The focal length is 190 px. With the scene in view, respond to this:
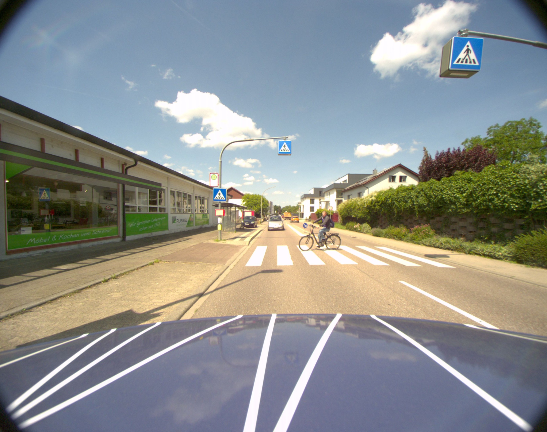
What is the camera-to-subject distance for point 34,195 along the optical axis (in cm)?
1155

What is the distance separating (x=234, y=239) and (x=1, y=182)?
355 inches

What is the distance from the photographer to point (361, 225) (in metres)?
18.8

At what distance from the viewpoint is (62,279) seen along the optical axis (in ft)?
14.9

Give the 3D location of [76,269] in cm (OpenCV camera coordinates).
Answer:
(-554, 145, 538)

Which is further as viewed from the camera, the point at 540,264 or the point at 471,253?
the point at 471,253

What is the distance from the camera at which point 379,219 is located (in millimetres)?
17019

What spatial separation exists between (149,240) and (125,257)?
521 centimetres

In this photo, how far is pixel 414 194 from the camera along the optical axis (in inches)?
472

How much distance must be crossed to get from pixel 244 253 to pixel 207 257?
5.68ft

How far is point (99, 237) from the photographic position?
8.90m

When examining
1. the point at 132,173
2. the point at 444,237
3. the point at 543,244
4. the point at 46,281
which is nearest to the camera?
the point at 46,281

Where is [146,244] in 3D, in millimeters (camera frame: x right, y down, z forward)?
(-6553, 1373, 9869)

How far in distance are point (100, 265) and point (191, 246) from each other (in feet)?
12.3

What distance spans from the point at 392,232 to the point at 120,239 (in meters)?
16.4

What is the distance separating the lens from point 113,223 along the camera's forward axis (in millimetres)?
9811

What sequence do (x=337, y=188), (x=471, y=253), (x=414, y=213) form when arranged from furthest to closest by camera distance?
(x=337, y=188)
(x=414, y=213)
(x=471, y=253)

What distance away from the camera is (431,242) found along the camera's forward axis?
988 cm

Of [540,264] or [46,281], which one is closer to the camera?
[46,281]

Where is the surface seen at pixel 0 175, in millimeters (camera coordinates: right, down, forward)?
(-8084, -1262, 5669)

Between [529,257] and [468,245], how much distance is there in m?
2.93

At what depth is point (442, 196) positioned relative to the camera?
31.7ft

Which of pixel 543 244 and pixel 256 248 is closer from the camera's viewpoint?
pixel 543 244
